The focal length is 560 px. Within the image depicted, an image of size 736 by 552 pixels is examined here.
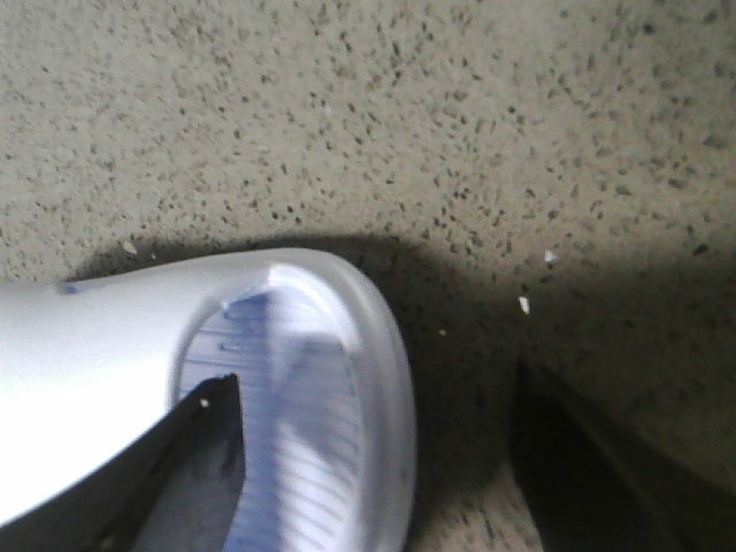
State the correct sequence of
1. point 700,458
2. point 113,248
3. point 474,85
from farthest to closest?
point 113,248, point 474,85, point 700,458

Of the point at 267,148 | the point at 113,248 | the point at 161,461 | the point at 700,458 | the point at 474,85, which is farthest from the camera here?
the point at 113,248

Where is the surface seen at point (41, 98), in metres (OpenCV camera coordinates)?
(-0.126, -0.064, 0.223)

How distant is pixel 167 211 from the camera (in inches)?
7.46

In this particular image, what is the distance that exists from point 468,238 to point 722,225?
0.053 metres

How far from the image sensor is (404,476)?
123 mm

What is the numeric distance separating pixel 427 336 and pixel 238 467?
2.22 inches

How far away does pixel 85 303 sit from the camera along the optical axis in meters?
0.136

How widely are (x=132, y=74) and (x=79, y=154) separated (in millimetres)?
37

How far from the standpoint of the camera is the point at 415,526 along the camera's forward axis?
0.144 meters

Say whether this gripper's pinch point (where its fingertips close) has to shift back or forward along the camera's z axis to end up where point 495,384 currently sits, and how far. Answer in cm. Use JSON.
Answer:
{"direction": "forward", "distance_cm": 2.0}

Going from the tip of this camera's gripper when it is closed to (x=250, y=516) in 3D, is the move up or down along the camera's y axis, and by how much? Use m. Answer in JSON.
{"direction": "down", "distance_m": 0.030}

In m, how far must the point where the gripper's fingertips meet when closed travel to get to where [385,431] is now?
0.004

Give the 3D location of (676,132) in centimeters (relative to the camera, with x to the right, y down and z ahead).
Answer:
(6.6, -2.7, 12.0)

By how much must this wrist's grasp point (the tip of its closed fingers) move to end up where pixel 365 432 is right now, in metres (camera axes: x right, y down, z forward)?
(-0.003, 0.003, 0.000)

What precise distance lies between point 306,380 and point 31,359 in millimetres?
65

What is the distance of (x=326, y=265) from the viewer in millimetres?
129

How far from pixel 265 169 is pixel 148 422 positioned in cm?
7.9

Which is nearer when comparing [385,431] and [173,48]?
[385,431]

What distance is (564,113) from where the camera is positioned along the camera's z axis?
131 millimetres

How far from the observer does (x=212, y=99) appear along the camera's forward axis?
18.2cm

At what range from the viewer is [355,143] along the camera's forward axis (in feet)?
0.513

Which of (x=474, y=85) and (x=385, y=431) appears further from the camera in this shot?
(x=474, y=85)

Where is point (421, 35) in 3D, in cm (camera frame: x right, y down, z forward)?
(1.5, -5.9, 14.9)

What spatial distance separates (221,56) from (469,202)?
96mm

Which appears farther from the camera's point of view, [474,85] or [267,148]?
[267,148]

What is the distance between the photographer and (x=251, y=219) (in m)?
0.173
